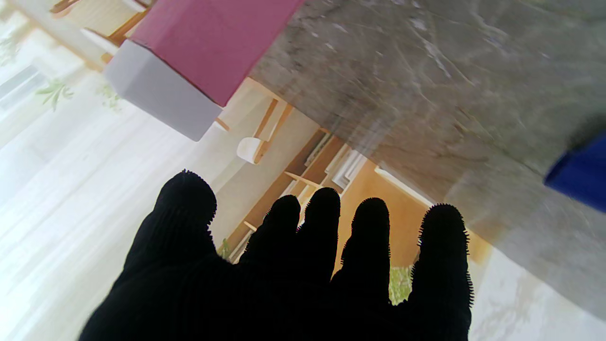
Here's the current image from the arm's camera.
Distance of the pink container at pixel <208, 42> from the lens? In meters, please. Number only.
0.154
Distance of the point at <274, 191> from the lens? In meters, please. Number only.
0.451
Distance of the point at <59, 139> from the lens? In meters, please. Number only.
0.451
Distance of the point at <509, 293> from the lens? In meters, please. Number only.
0.440
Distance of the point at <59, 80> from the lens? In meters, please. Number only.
0.495
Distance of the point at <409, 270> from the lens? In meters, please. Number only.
0.432
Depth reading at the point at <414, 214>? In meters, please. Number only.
0.465
